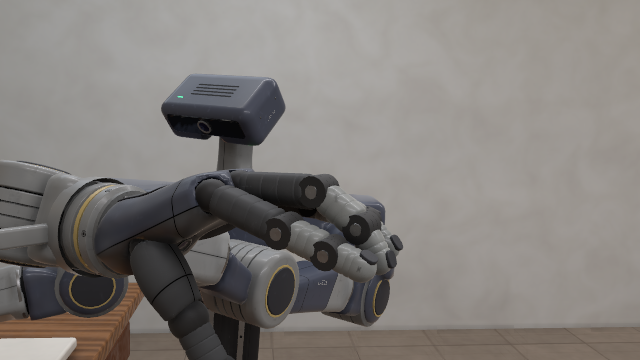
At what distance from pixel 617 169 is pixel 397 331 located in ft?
7.168

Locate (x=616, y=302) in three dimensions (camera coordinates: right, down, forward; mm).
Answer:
(2453, 1013, 4513)

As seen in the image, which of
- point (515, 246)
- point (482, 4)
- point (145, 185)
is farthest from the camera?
point (515, 246)

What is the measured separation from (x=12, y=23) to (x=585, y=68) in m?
4.202

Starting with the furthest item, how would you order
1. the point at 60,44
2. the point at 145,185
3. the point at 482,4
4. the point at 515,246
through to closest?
1. the point at 515,246
2. the point at 482,4
3. the point at 60,44
4. the point at 145,185

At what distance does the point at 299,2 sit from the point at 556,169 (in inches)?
93.49

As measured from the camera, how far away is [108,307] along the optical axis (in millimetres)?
833

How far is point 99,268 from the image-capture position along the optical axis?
333 mm

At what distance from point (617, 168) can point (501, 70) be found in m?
1.260

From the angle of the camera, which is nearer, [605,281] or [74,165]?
[74,165]

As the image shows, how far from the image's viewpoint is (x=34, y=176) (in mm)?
371

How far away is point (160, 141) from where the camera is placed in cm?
394.7

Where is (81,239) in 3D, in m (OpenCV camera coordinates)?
(-0.142, 0.035, 0.325)

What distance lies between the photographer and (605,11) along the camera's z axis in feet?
13.758

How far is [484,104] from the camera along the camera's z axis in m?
4.179

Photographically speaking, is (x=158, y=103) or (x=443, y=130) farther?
(x=443, y=130)

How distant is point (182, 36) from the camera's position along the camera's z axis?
152.51 inches

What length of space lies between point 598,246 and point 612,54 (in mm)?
1528

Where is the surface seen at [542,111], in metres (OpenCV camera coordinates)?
(1.728, -0.532, 4.237)

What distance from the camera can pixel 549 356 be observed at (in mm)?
3935

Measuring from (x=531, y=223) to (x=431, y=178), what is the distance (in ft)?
2.982

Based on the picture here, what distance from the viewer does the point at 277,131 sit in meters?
4.031
